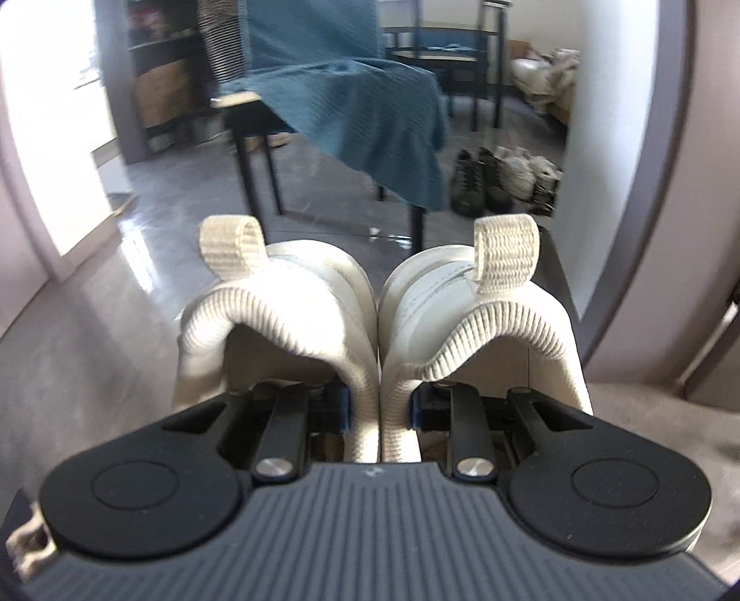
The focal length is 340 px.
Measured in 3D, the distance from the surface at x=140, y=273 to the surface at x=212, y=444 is 1019 mm.
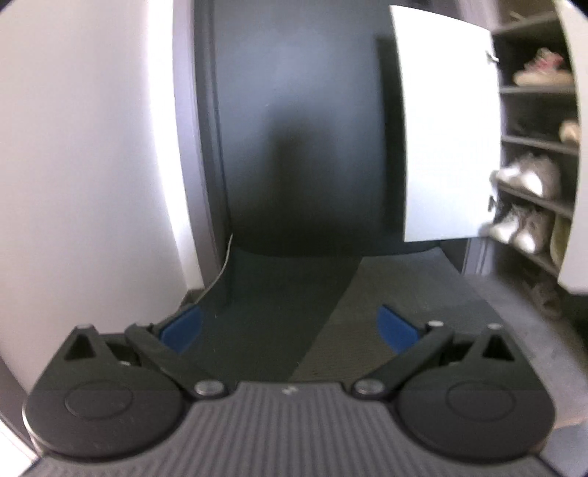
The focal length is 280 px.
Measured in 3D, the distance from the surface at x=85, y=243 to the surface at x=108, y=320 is 161 mm.
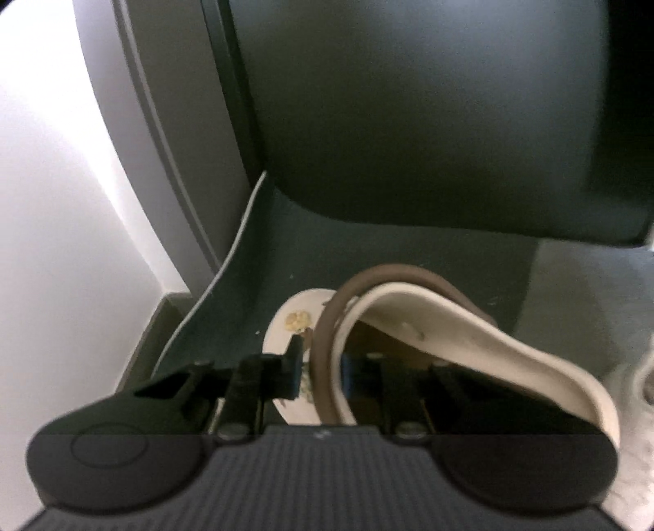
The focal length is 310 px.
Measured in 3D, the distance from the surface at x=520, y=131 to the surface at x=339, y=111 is 286 mm.
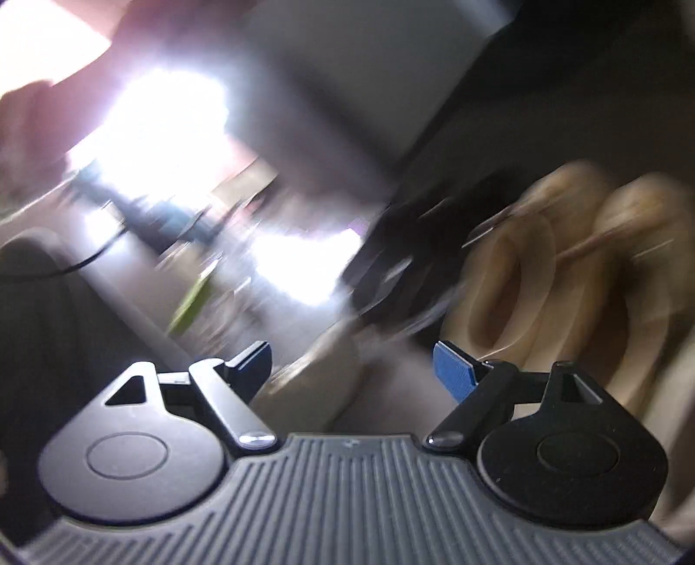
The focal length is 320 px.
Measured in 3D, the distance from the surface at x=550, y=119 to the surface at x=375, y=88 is 440 mm.
